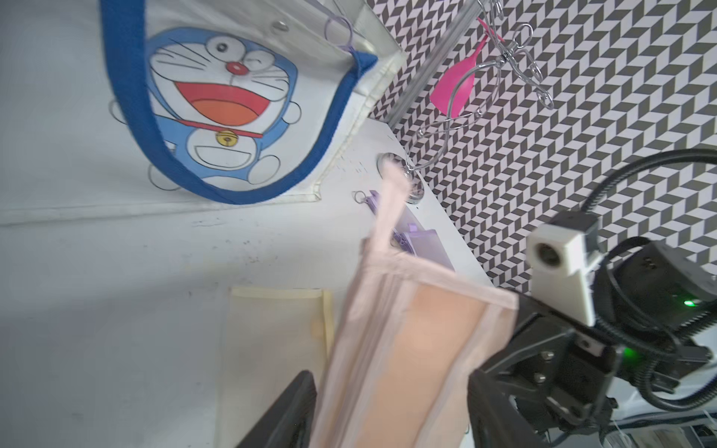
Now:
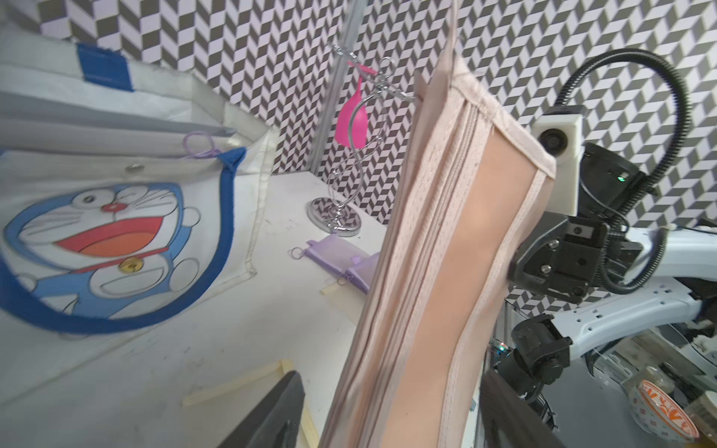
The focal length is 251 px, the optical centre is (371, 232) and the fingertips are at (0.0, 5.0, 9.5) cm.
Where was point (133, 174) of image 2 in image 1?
[274, 35]
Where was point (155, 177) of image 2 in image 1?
[289, 49]
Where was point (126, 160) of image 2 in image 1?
[278, 11]
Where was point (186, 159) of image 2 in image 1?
[327, 41]
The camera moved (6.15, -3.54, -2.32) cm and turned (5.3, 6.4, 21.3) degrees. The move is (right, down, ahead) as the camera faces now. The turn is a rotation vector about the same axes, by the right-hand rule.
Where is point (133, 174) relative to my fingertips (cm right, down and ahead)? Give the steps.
Same point in image 1: (274, 35)
Lens distortion: small, but non-square pixels can throw off triangulation
Depth by eye ~ 21.5 cm
Right of the camera ~ -20.4 cm
Down from the camera ~ -4.7 cm
From the fingertips = (right, down, depth) - fingertips = (-20.4, -4.7, 21.5) - (0.0, 5.0, 9.5) = (-20.4, -9.7, 12.0) cm
Between the fingers? no
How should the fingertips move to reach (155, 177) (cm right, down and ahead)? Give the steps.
Same point in image 1: (289, 49)
Lens distortion: small, but non-square pixels can throw off triangulation
Depth by eye ~ 23.7 cm
Right of the camera ~ -20.4 cm
Down from the camera ~ -4.9 cm
From the fingertips = (right, down, depth) - fingertips = (-20.4, -4.9, 23.7) - (0.0, 5.0, 9.5) = (-20.4, -9.9, 14.2) cm
Between the fingers? no
